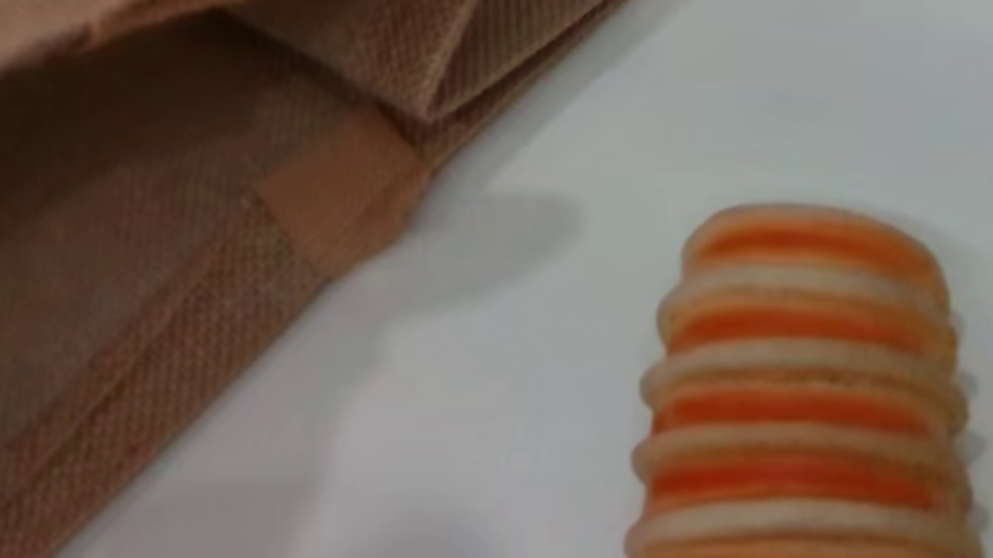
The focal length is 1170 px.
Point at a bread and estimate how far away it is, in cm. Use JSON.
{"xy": [807, 453], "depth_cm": 20.8}
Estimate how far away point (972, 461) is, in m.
0.24
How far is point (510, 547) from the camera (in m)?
0.24
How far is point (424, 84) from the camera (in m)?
0.28
